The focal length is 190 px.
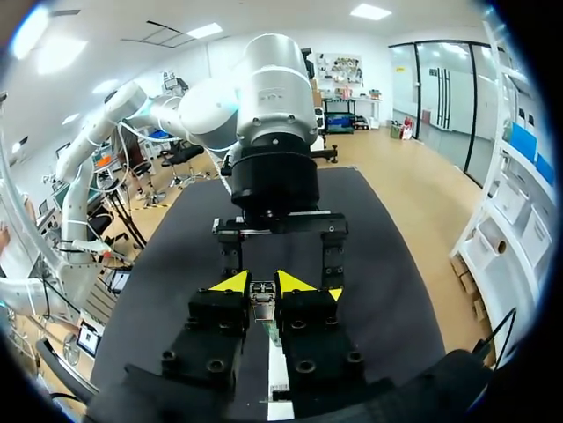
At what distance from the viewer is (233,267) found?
185mm

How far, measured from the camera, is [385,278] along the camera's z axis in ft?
0.927

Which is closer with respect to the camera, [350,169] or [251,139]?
[251,139]

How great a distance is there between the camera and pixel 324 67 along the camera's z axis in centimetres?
294.4

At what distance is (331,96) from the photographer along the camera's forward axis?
3277mm

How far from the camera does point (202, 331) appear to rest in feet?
0.200

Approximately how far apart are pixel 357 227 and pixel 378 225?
58 mm

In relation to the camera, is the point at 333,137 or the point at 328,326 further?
the point at 333,137

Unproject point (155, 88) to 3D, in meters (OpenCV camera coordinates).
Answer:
(-2.723, -2.776, 3.135)

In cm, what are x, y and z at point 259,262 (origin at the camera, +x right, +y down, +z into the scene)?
(-2.1, 11.7, 37.3)

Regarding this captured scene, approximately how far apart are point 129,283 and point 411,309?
2.025 feet

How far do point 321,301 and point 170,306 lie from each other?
14.02 inches

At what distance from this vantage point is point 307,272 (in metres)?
0.334

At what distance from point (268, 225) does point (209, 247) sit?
0.296 metres

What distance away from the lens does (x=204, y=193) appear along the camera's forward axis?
630 millimetres

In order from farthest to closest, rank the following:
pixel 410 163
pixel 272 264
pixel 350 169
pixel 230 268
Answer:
pixel 410 163
pixel 350 169
pixel 272 264
pixel 230 268

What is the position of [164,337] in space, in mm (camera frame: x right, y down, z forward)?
(-198, 246, 239)

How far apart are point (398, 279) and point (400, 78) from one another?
4720 millimetres

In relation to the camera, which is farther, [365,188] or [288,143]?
[365,188]

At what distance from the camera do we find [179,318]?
275 millimetres

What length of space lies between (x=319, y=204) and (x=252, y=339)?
0.371m

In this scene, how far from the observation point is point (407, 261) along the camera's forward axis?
0.295 metres

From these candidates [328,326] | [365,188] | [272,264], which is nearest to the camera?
[328,326]
